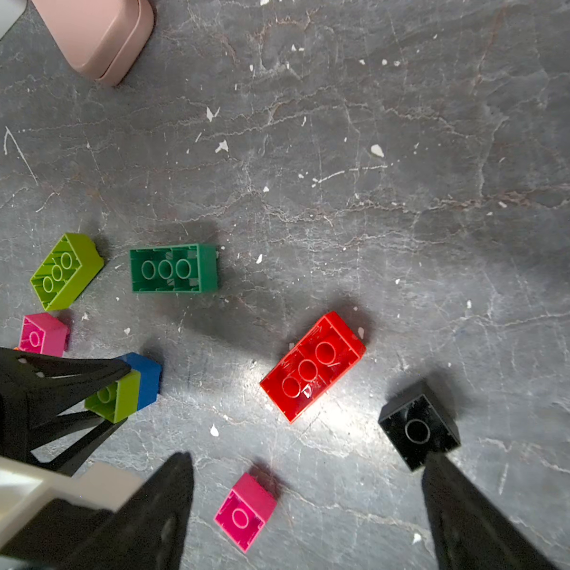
If a plate must go to the right of both the longer lime green oblong brick at column 71, row 264 and the pink brick at column 249, row 507 in the image, which one must it go beside, the pink brick at column 249, row 507 or the longer lime green oblong brick at column 71, row 264?
Answer: the pink brick
To bring the pink brick at column 249, row 507 toward the longer lime green oblong brick at column 71, row 264, should the gripper drag it rightward in the image?
Answer: no
After applying np.flipud to the image, which would appear higher, the pink brick at column 249, row 507 or the longer lime green oblong brick at column 71, row 264?
Answer: the pink brick
If you slide a card upward over the picture from the bottom, which of the longer lime green oblong brick at column 71, row 264 or the pink brick at column 249, row 507 disappears later?
Answer: the longer lime green oblong brick
